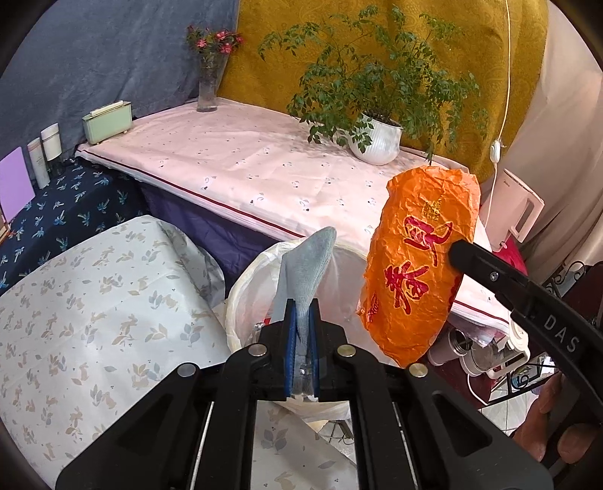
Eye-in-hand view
(1) the depth at the spot at (453, 108)?
Solution: 43.0 centimeters
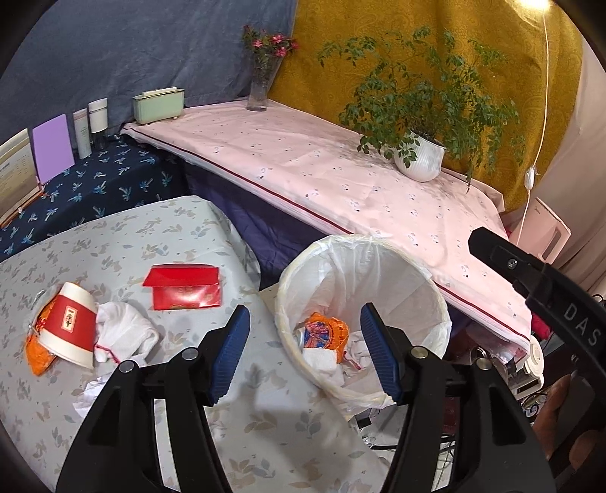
(2) the depth at the spot at (392, 200)?
Solution: 50.5 centimeters
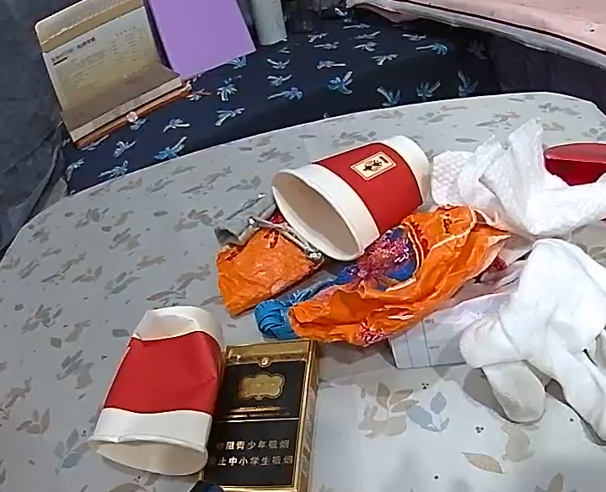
(3) the depth at the spot at (298, 464)?
Solution: 23.1 centimeters
